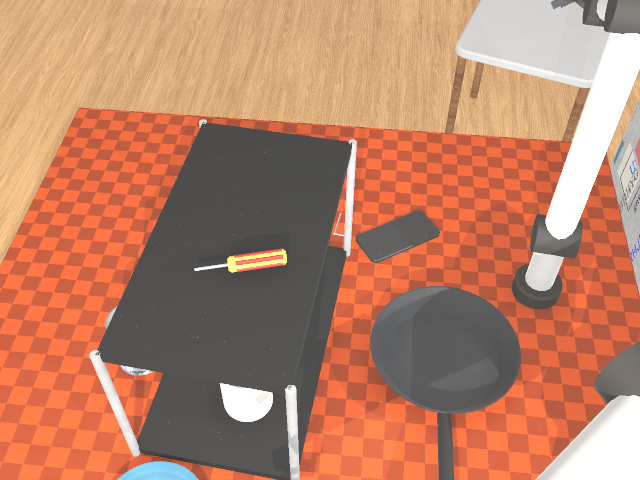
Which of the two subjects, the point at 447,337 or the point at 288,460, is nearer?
the point at 288,460

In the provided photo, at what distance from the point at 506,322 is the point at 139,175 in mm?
778

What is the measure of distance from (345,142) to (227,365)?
43.0 cm

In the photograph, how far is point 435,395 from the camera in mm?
1154

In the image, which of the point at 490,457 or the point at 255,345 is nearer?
the point at 255,345

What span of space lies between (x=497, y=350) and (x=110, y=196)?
79.4cm

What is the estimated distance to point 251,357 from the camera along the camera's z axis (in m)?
0.89

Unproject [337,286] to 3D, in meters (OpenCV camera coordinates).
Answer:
(0.031, 0.082, 1.282)

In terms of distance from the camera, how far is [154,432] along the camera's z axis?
1.10 m

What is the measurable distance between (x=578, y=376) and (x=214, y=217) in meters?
0.64

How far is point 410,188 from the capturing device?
4.799 ft

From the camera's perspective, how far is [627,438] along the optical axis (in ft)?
2.18

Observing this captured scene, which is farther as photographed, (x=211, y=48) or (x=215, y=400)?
(x=211, y=48)

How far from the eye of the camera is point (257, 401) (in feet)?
3.52

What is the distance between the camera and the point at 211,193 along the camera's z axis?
1068 millimetres

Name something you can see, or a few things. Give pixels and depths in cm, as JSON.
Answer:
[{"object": "phone", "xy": [397, 236], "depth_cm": 136.8}, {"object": "pan", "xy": [445, 356], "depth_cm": 120.2}]

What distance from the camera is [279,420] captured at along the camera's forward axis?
1.11 meters

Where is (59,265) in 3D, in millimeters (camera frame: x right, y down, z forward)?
(-475, 46, 1328)
